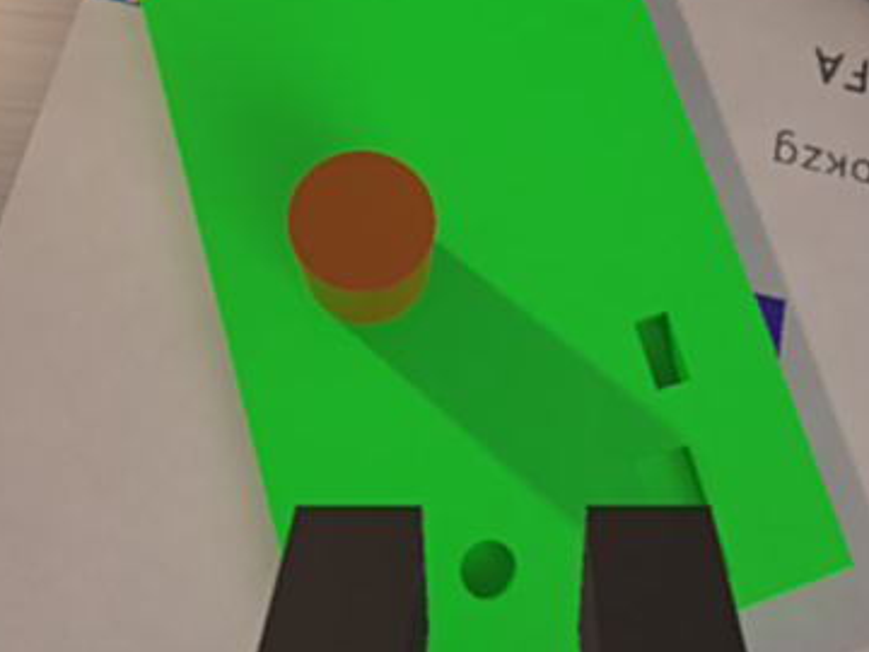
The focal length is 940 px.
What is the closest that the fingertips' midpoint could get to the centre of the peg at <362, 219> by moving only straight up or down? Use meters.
Approx. 0.057 metres

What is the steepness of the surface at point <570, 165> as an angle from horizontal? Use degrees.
Approx. 0 degrees

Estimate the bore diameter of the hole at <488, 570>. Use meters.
Approx. 0.011 metres

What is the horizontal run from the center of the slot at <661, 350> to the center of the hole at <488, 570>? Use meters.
Approx. 0.057 metres

